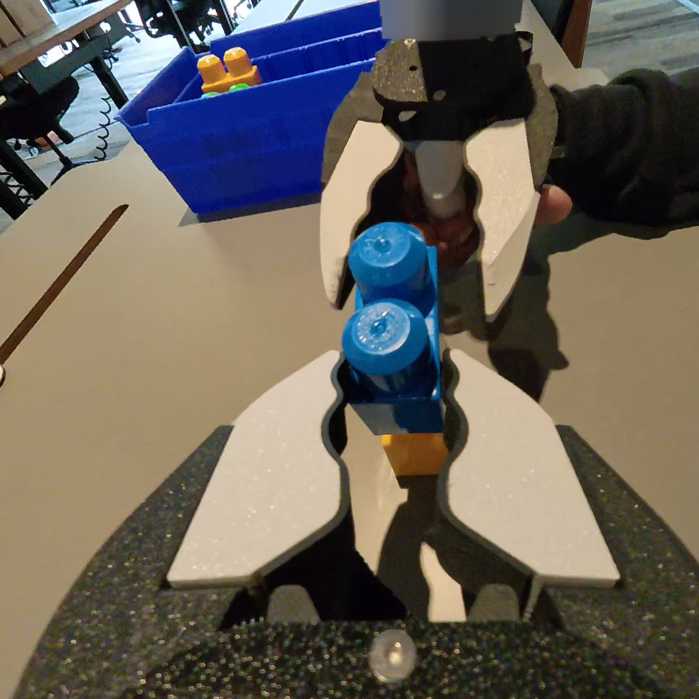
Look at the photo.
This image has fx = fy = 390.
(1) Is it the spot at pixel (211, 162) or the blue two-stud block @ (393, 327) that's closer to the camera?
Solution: Pretty sure it's the blue two-stud block @ (393, 327).
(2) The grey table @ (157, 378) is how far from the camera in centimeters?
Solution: Looks like 31.9 centimeters.
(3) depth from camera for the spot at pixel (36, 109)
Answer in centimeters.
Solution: It's roughly 238.2 centimeters from the lens.
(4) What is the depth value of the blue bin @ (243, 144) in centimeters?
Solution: Its depth is about 41.3 centimeters.
